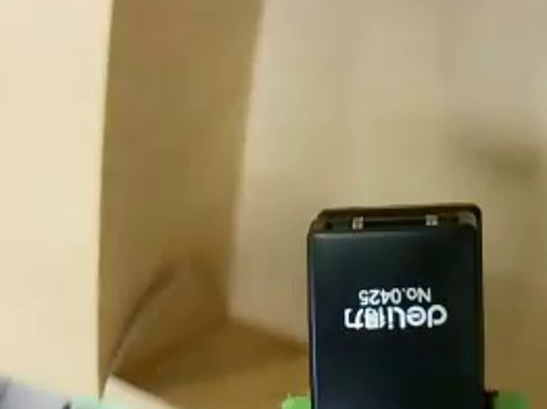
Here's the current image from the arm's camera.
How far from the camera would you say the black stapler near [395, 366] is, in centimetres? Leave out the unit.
11.3
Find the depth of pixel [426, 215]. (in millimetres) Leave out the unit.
118
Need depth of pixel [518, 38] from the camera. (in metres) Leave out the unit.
0.246
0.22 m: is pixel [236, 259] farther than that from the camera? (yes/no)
yes
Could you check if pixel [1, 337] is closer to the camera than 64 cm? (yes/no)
yes
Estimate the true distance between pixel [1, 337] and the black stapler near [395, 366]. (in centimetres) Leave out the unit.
20.9
